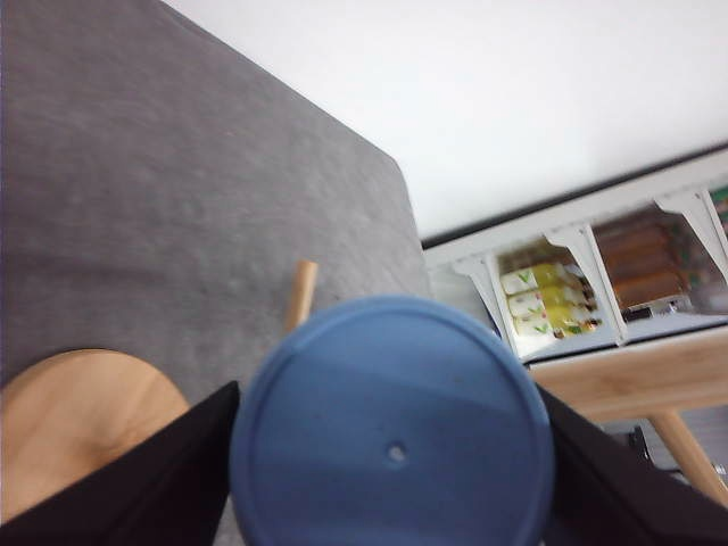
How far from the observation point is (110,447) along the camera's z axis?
31.7 centimetres

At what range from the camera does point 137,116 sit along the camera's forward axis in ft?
1.416

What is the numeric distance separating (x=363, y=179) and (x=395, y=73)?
171mm

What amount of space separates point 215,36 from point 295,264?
262 mm

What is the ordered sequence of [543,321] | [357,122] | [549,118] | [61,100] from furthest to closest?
[543,321] > [549,118] > [357,122] > [61,100]

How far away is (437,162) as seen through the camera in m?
1.078

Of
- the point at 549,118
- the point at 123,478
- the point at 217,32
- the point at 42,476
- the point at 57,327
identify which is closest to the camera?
the point at 123,478

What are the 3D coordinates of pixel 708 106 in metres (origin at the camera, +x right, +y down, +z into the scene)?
(0.723, -0.364, 1.139)

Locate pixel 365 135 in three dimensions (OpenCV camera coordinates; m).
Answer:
(-0.022, -0.235, 0.890)

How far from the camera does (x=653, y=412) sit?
18.9 centimetres

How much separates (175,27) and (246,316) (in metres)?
0.293

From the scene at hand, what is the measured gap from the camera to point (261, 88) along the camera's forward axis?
2.043 ft

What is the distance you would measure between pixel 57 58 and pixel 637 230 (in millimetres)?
1573

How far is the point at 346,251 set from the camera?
27.68 inches

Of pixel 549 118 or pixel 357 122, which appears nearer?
pixel 357 122

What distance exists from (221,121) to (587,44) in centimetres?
57.9

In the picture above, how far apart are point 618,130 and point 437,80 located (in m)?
0.569

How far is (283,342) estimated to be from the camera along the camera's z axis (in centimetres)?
9.2

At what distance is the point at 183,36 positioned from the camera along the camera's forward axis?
51.8 centimetres

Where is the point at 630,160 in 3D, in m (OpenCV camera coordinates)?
(0.668, -0.296, 1.379)

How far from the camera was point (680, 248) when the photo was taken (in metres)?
1.516

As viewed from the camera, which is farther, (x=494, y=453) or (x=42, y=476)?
(x=42, y=476)

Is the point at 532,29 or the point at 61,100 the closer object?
the point at 61,100
